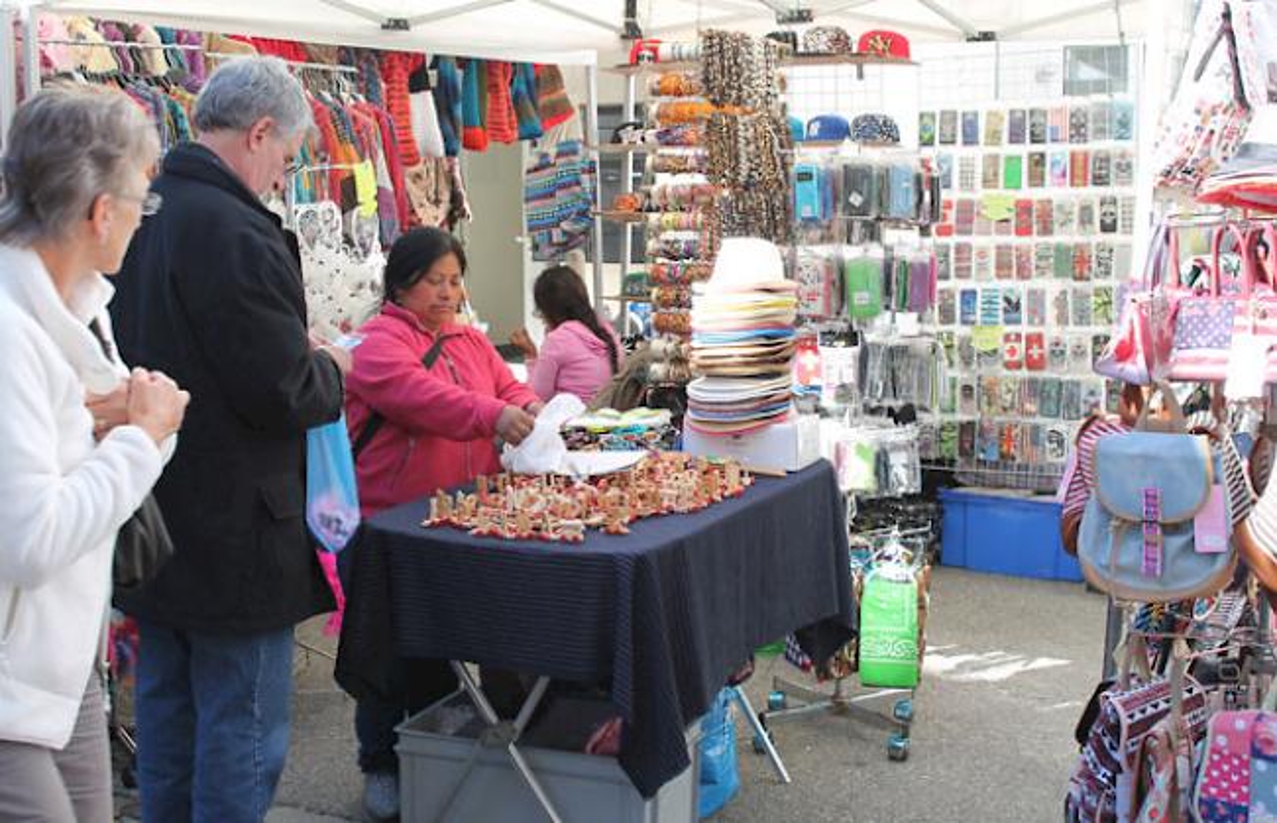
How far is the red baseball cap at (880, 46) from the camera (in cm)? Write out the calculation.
Endpoints: (856, 41), (911, 48)
True size ≈ 20.7 cm
Apparent size = √((911 − 856)² + (48 − 41)²) = 55 px
Focal length ≈ 1470 px
Depth = focal length × true size ÷ apparent size = 1470 × 20.7 ÷ 55 = 553.3 cm
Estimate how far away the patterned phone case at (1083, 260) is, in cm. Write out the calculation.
Endpoints: (1082, 243), (1081, 281)
True size ≈ 16.6 cm
Apparent size = √((1082 − 1081)² + (281 − 243)²) = 38 px
Depth = focal length × true size ÷ apparent size = 1470 × 16.6 ÷ 38 = 642.2 cm
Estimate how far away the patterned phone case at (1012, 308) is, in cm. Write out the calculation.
Endpoints: (1012, 287), (1011, 325)
True size ≈ 17.2 cm
Apparent size = √((1012 − 1011)² + (325 − 287)²) = 38 px
Depth = focal length × true size ÷ apparent size = 1470 × 17.2 ÷ 38 = 665.4 cm
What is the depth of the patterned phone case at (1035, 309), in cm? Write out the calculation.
Endpoints: (1035, 288), (1035, 326)
True size ≈ 17.5 cm
Apparent size = 326 − 288 = 38 px
Depth = focal length × true size ÷ apparent size = 1470 × 17.5 ÷ 38 = 677.0 cm
